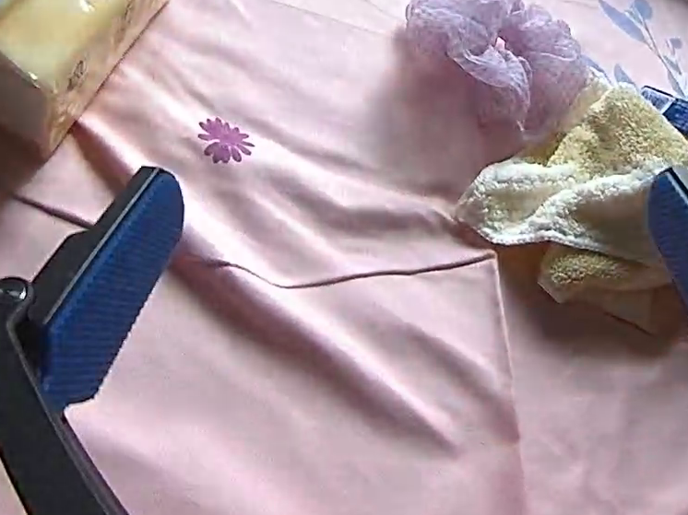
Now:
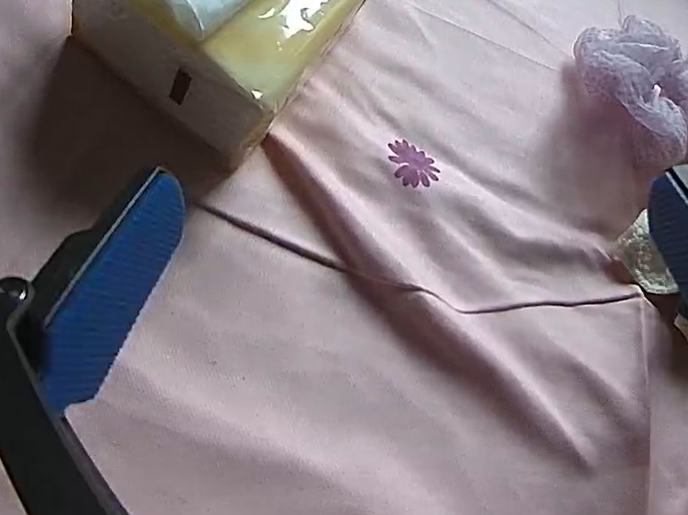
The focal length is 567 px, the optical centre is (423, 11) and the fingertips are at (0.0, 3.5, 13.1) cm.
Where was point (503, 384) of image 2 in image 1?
[334, 361]
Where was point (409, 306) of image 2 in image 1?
[221, 283]
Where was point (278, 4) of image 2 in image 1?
out of view
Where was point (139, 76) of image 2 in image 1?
out of view
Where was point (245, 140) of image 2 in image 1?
[47, 127]
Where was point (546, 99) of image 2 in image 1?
[376, 64]
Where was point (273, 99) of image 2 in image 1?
[51, 79]
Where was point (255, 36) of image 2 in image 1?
[35, 21]
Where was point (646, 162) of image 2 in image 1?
[493, 120]
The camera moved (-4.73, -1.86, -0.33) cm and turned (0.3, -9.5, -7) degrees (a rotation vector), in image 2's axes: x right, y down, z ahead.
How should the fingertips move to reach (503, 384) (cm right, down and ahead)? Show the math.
Match in image 1: (334, 361)
Lens distortion: too large to triangulate
Depth by eye ≈ 17.8 cm
Right of the camera ≈ 3.0 cm
Down from the camera ≈ 14.0 cm
Offset = (right, down, depth) - fingertips = (3.0, 14.0, 17.8) - (0.0, 3.5, 13.1) = (3.0, 10.5, 4.7) cm
If I closed now, would that point be between the fingertips? no
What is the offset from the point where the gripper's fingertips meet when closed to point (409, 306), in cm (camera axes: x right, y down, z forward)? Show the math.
Match in image 1: (221, 283)
Lens distortion: too large to triangulate
Depth by eye ≈ 18.6 cm
Right of the camera ≈ -0.5 cm
Down from the camera ≈ 10.7 cm
Offset = (right, down, depth) - fingertips = (-0.5, 10.7, 18.6) - (0.0, 3.5, 13.1) = (-0.5, 7.2, 5.5) cm
If I closed now, would that point be between the fingertips? no
